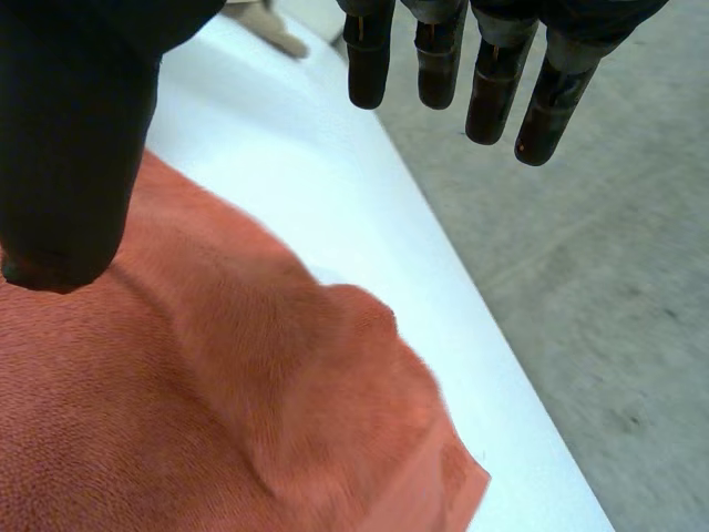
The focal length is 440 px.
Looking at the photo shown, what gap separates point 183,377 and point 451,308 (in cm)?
34.0

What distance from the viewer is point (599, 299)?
1.616 ft

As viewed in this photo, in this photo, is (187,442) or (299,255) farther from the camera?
(299,255)

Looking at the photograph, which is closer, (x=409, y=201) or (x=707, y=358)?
(x=707, y=358)

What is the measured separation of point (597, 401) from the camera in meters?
0.481

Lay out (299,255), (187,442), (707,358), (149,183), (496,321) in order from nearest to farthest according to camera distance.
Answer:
(187,442)
(149,183)
(299,255)
(707,358)
(496,321)

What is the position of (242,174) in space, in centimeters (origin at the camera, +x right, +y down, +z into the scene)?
(-8.8, -7.1, 35.5)

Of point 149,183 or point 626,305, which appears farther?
point 626,305

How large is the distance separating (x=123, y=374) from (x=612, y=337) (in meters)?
0.486

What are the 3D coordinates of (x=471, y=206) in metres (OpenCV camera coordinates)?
(0.170, -0.078, 0.615)

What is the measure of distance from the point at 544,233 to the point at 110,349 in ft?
1.642

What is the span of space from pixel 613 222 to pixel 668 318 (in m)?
0.118

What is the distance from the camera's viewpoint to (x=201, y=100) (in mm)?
380

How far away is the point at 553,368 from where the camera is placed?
1.695 ft

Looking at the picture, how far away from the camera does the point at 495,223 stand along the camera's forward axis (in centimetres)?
58.8

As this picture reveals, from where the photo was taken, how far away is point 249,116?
1.384ft

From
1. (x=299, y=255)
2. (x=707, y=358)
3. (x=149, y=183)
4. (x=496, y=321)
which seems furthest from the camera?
(x=496, y=321)

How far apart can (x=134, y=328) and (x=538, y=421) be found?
1.432 ft

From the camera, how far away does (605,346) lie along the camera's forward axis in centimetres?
48.3

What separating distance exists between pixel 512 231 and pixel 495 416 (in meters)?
0.256

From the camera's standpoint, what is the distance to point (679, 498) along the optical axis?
0.425 metres

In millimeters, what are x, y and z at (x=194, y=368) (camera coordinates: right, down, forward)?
(-76, 52, 212)

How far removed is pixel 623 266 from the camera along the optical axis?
0.482 meters
